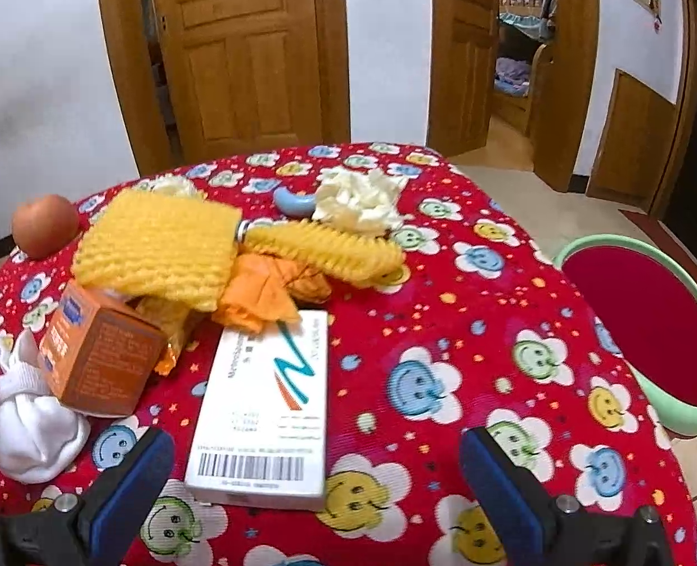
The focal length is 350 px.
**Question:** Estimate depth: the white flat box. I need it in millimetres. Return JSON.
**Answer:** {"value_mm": 119}

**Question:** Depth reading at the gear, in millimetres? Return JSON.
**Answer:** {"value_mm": null}

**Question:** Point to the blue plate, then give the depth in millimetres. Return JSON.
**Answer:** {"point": null, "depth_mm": null}

